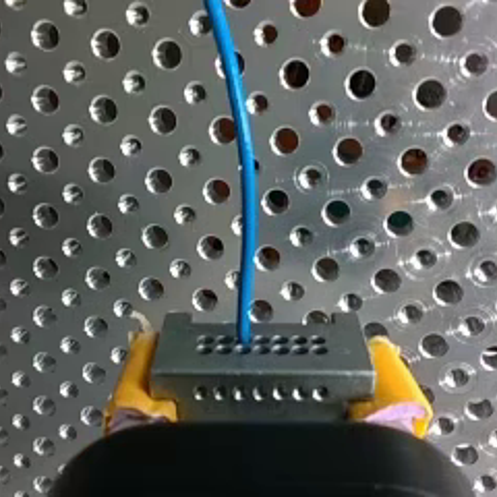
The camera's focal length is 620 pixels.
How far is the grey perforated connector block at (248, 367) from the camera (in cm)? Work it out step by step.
Actual size ≈ 4.1 cm
Edge pixels: (152, 367), (371, 367)
Apparent size = 371 - 152 = 219 px
Distance = focal length × actual size / apparent size = 620 × 4.1 / 219 = 11.6 cm
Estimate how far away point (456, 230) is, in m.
0.200
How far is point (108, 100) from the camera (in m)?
0.208
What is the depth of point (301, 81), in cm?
19.5
